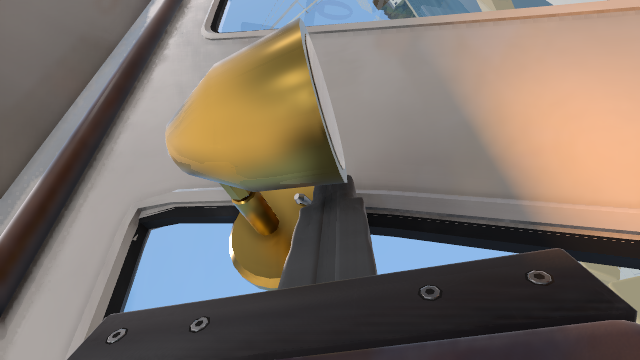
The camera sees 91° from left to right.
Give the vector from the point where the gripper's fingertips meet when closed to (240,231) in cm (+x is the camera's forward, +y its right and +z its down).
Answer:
(2.3, -6.2, 2.5)

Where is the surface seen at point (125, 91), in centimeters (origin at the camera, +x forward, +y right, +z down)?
(43.8, -26.8, -12.2)

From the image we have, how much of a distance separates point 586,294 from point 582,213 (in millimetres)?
139

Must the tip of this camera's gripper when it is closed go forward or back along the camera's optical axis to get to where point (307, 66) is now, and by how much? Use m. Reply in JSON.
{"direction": "back", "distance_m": 0.079}

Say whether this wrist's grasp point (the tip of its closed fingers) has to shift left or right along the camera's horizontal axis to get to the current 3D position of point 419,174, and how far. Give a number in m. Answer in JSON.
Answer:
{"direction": "right", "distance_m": 0.057}

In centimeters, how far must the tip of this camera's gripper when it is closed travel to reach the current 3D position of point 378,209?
3.6

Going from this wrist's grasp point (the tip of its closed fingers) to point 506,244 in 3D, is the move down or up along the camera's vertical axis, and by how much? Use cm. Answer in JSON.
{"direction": "down", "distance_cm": 2.6}

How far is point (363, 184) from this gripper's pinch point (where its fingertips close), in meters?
0.043

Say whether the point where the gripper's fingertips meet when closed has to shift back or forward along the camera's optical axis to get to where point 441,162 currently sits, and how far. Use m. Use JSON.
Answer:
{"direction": "forward", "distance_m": 0.030}

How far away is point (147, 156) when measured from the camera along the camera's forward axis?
32.7 centimetres

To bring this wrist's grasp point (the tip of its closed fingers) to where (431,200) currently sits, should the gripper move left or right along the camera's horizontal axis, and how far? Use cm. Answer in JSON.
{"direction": "right", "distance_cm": 5.8}

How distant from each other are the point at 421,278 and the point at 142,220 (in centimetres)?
26.2

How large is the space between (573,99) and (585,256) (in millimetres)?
116

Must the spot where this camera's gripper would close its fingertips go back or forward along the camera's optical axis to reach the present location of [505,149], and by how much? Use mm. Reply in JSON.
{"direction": "forward", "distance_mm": 22}

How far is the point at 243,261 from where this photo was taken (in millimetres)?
193

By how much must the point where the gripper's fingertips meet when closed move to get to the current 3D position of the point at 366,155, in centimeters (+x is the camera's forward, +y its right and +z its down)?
(5.4, 2.5, -2.7)

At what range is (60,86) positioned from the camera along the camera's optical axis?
0.484 metres

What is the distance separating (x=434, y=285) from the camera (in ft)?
0.216

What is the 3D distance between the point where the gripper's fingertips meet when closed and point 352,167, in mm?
55

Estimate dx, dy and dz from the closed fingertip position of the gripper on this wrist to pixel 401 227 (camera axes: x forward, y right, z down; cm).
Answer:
(1.0, 4.0, 2.0)
